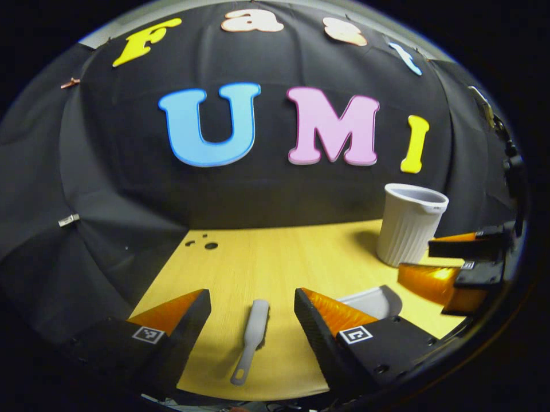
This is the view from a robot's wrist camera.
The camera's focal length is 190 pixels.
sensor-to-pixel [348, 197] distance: 613 millimetres
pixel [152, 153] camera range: 459 millimetres
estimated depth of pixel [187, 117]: 425 millimetres
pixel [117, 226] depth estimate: 477 millimetres
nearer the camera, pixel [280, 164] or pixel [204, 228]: Pixel [280, 164]
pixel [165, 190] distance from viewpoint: 525 millimetres
